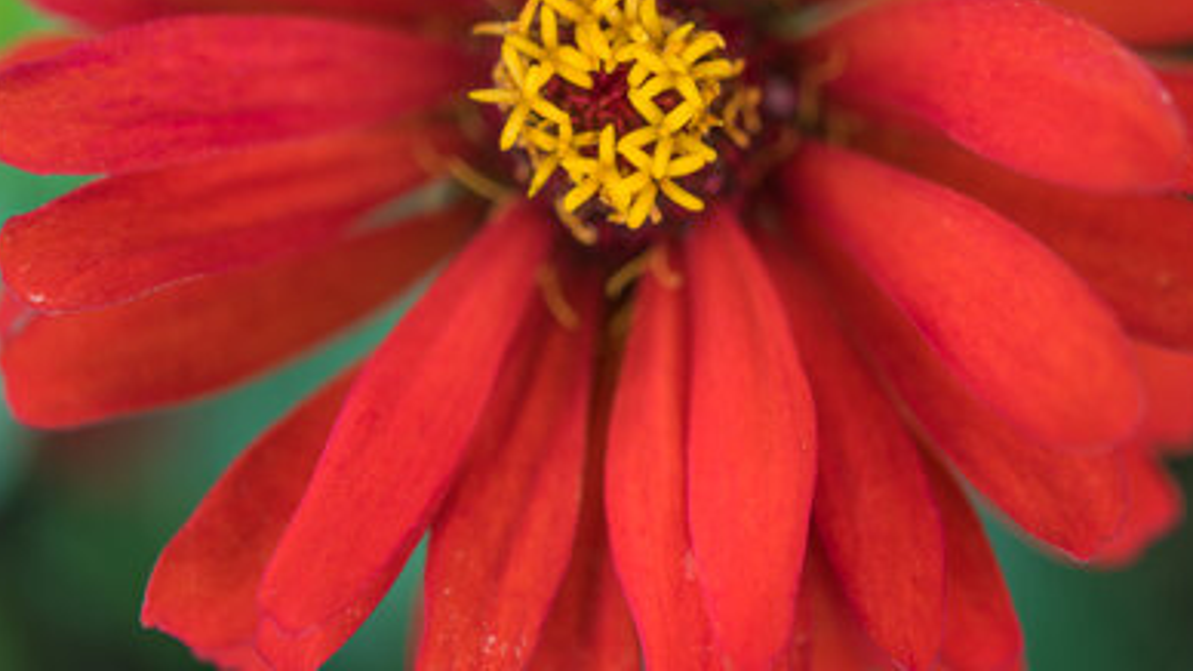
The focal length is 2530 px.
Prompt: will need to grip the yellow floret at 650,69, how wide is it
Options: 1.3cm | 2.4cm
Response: 1.3cm

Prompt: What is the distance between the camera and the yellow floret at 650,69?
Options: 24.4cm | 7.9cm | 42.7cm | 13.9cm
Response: 13.9cm

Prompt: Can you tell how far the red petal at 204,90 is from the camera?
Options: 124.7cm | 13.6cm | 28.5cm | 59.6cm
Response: 13.6cm

